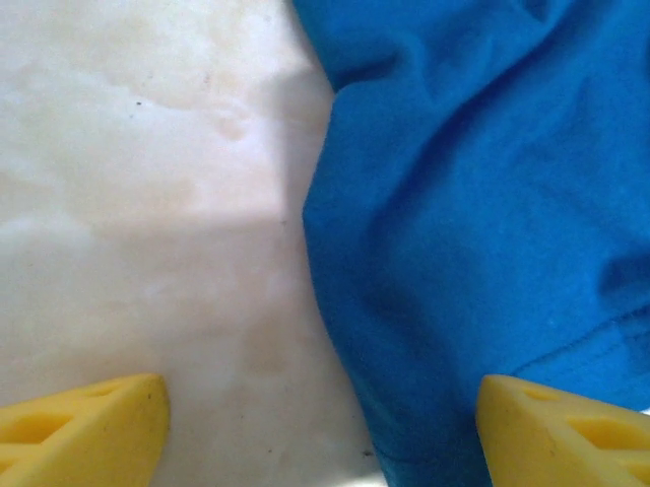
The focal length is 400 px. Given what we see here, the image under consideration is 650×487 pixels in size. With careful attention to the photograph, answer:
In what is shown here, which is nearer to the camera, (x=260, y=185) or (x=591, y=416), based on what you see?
(x=591, y=416)

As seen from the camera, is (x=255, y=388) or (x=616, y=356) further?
(x=616, y=356)

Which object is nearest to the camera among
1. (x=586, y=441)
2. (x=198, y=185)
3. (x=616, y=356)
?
(x=586, y=441)

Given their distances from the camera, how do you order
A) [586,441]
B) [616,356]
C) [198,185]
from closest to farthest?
[586,441] < [198,185] < [616,356]

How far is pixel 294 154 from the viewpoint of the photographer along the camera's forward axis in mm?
94

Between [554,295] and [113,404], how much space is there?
0.11 m

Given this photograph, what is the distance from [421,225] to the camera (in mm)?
97

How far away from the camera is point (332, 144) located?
93 mm

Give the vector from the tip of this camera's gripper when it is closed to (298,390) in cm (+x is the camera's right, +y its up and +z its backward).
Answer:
(-0.6, -0.1, -0.6)

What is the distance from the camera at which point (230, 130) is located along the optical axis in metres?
0.09

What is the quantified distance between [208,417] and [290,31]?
3.64 inches

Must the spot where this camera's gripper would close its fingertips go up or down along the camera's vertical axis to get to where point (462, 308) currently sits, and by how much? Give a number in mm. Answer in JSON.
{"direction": "up", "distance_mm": 18}

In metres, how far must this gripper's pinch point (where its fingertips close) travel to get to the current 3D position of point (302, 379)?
0.008

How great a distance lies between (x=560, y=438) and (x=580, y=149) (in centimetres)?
8.5

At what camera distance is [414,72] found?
0.315 feet

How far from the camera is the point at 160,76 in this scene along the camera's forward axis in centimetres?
8.5

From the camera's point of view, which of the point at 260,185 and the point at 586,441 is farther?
the point at 260,185

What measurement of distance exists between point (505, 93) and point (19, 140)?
11.3cm

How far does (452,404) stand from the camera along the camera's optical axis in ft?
0.32

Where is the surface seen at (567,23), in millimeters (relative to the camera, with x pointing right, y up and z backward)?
(70, 63, -112)

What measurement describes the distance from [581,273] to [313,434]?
0.09 m

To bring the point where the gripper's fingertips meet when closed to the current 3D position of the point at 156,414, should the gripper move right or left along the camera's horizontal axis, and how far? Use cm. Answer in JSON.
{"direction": "left", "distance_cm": 3.7}

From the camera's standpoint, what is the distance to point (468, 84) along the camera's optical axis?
0.10m

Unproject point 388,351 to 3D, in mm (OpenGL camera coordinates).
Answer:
(17, -25, -95)

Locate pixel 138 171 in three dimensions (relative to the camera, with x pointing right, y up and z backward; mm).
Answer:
(-39, 16, -86)

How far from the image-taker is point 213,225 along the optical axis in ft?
0.30

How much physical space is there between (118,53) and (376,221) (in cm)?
6.7
